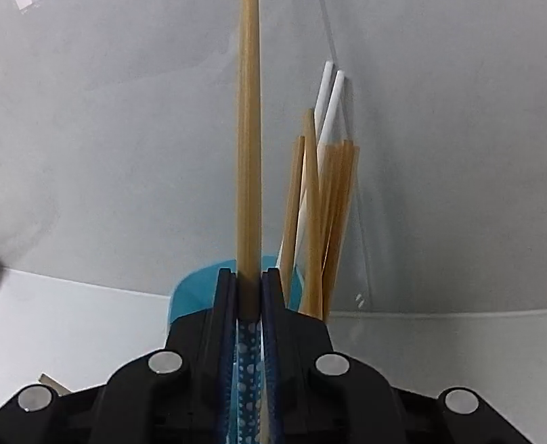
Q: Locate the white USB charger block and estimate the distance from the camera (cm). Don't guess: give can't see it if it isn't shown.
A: can't see it
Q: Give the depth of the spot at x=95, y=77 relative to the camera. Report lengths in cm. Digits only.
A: 24.5
